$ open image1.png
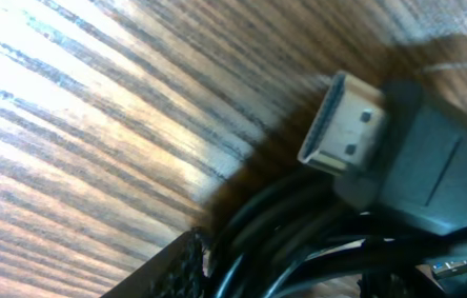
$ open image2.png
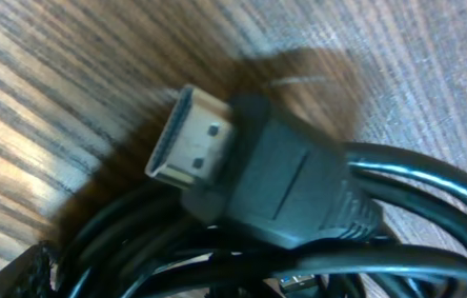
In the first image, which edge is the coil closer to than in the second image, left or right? right
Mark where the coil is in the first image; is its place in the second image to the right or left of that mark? left
